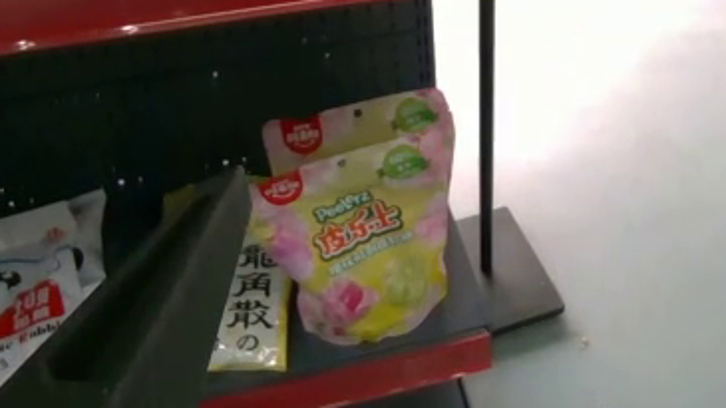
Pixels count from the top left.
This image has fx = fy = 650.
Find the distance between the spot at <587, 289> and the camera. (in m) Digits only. 1.35
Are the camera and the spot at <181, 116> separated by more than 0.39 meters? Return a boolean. True
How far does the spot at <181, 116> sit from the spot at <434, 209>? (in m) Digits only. 0.36
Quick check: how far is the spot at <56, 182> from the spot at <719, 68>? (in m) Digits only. 1.73
